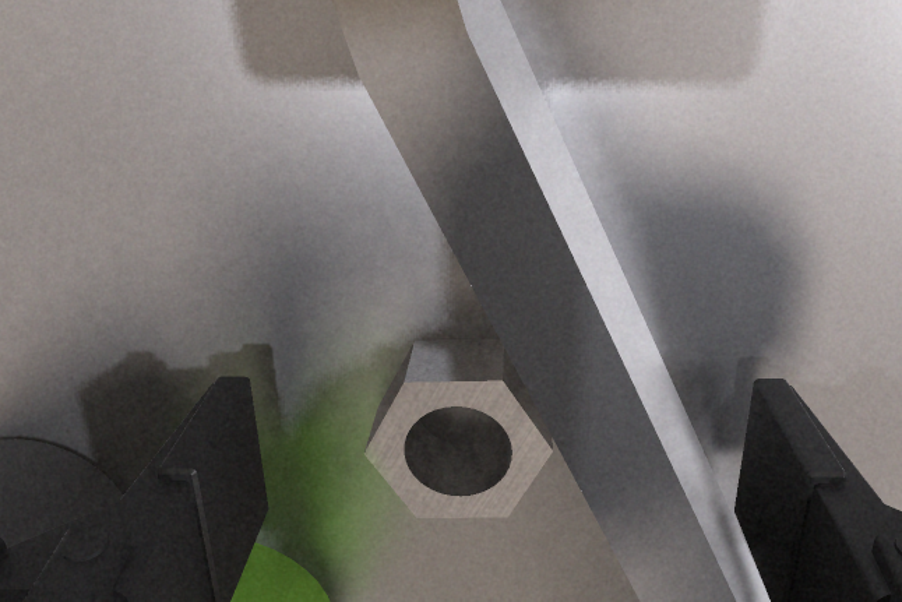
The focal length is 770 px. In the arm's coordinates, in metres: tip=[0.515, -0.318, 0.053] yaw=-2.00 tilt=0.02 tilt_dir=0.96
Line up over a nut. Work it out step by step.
Nut: pixel (448, 465)
Where the gripper would land: (502, 406)
Offset right in the image ~ -0.010 m
Offset up in the image ~ -0.008 m
Image right, in the arm's axes = (cos(yaw), sin(yaw)) = (cos(-2.00), sin(-2.00)) = (-0.416, -0.909)
Image up, in the arm's axes = (-sin(yaw), cos(yaw)) = (0.909, -0.416)
Move = offset right * image right + offset up * image up = -0.010 * (-0.416, -0.909) + (-0.008) * (0.909, -0.416) = (-0.003, 0.012) m
Goal = tip + move = (0.515, -0.318) + (-0.003, 0.012) = (0.512, -0.306) m
Distance to move = sqrt((-0.003)**2 + 0.012**2) = 0.012 m
Already lined up (within 0.02 m)? 0.012 < 0.02, so yes
